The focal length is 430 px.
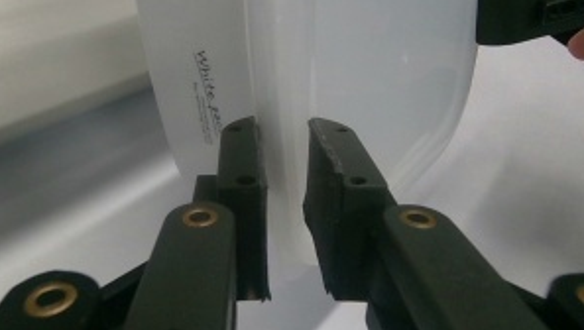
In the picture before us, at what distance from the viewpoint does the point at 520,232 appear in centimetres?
27.2

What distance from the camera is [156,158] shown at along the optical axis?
0.671ft

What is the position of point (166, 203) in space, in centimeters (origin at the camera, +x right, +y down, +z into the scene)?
(-5.8, 1.8, 19.2)

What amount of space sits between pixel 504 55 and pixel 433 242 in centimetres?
40.6

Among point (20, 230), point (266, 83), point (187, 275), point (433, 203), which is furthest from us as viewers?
point (433, 203)

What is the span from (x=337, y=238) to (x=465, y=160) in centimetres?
23.8

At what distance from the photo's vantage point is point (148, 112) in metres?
0.220

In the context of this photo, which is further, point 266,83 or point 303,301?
point 303,301

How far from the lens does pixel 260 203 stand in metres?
0.081

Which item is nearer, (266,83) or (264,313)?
(266,83)

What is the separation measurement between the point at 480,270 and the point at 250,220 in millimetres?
39

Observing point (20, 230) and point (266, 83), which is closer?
point (266, 83)

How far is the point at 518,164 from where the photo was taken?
1.036ft

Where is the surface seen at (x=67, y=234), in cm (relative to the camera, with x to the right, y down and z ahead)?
(-9.2, 2.9, 16.7)

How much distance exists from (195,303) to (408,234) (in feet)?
0.120

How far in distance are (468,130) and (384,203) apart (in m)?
0.264

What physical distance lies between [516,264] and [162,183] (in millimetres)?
203

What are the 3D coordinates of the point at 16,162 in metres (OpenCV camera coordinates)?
(-0.120, -0.001, 0.176)

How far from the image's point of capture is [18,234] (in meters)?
0.159

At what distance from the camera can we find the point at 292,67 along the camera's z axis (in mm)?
101

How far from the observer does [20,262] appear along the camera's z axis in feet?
0.504

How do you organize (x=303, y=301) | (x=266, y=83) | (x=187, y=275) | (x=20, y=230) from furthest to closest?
(x=303, y=301), (x=20, y=230), (x=266, y=83), (x=187, y=275)

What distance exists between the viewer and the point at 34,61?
0.192 m
